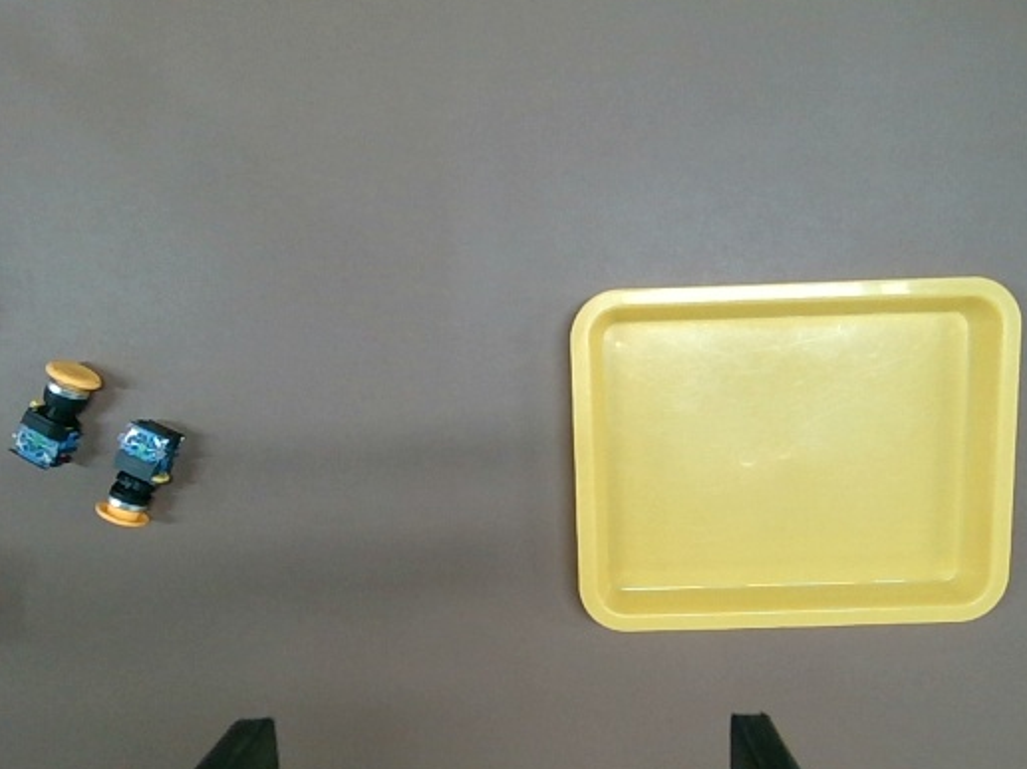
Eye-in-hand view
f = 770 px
How far do you reckon the yellow-capped buttons at (x=56, y=414) is from the yellow tray at (x=797, y=454)?
A) 97 centimetres
B) 58 centimetres
C) 271 centimetres
D) 162 centimetres
B
How much is the width of the yellow tray?
A) 130 centimetres
B) 255 centimetres
C) 66 centimetres
D) 33 centimetres
D
Give me the range from the camera to the yellow-capped buttons.
A) 116 centimetres
B) 30 centimetres
C) 15 centimetres
D) 59 centimetres
D
